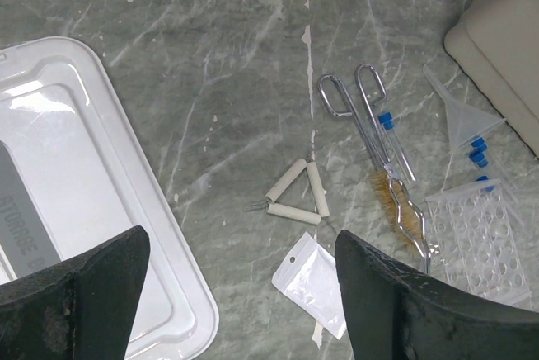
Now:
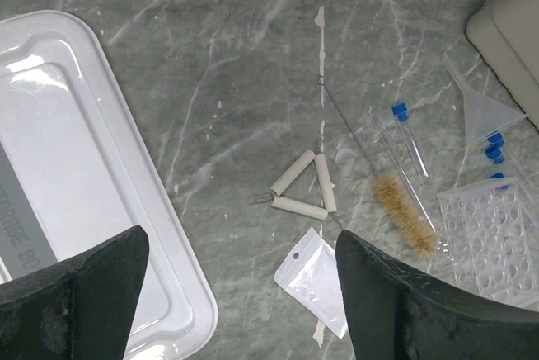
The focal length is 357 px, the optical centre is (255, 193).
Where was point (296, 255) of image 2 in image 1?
[292, 259]
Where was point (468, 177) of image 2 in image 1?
[454, 180]
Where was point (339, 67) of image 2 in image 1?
[327, 81]
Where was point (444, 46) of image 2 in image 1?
[424, 59]
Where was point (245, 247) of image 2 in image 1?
[243, 252]
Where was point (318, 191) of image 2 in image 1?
[311, 198]
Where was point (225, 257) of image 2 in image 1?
[224, 262]
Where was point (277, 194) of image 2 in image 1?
[272, 201]
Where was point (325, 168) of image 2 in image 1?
[316, 175]
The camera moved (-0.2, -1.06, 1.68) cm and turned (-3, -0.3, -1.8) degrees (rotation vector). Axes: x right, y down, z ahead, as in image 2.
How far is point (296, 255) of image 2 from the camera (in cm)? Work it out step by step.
Match in image 1: (292, 259)
Lens distortion: small
Without the rotation = (292, 259) rotated by (3, 0.3, 1.8) degrees = (292, 241)
Disparity in y = 241 − 255 = -14 px
Pixels from centre = 241 − 193 = 48 px
Depth = (focal length × move down − pixels from centre × move ahead) / disparity = (357 × (-1.06) − 48 × 1.68) / (-14) = (-378.42 − 80.64) / (-14) = -459.06 / (-14) = 32.8 cm
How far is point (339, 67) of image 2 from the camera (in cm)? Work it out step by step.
Match in image 1: (327, 81)
Lens distortion: small
Without the rotation = (327, 81) rotated by (3, 0.3, 1.8) degrees = (334, 62)
Disparity in x = 334 − 339 = -5 px, too small to triangulate
Depth ≈ 35.1 cm
